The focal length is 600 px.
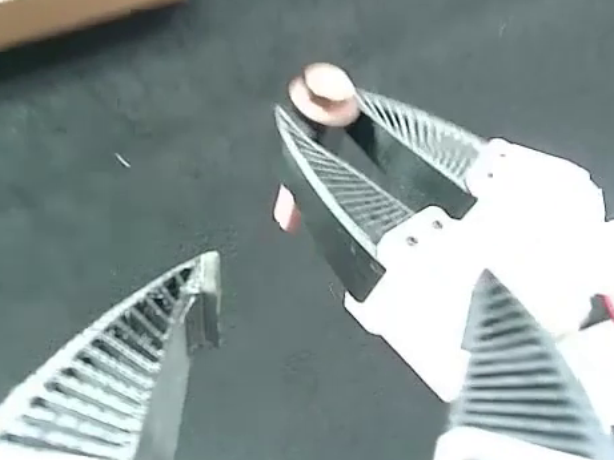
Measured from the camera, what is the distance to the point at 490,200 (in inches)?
7.21

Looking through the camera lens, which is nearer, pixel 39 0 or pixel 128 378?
pixel 128 378

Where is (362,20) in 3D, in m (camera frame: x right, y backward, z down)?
(0.033, -0.351, -0.123)

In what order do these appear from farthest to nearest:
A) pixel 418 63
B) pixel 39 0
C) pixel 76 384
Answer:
1. pixel 418 63
2. pixel 39 0
3. pixel 76 384

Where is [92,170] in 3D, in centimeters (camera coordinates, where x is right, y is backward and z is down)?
(-10.2, -28.1, -2.8)

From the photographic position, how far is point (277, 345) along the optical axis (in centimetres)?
28.6

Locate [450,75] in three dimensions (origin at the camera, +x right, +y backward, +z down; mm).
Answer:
(85, -360, -92)

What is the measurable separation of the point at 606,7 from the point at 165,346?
1.386ft

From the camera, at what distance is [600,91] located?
1.286 ft

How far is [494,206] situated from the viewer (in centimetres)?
18.1

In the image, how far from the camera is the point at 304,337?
0.956ft

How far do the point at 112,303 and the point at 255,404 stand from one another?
7.8 centimetres

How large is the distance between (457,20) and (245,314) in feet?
0.736

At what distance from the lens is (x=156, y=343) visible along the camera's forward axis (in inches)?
3.83

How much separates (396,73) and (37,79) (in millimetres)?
194

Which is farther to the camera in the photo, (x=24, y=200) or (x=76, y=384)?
(x=24, y=200)

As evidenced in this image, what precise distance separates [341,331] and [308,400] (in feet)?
0.118

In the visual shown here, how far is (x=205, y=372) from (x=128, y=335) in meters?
0.183

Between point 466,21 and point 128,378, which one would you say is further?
point 466,21

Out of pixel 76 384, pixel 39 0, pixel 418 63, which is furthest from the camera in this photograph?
pixel 418 63

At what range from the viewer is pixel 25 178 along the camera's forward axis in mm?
272

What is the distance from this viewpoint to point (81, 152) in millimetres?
282

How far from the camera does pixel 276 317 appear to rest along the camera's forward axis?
29.0 cm
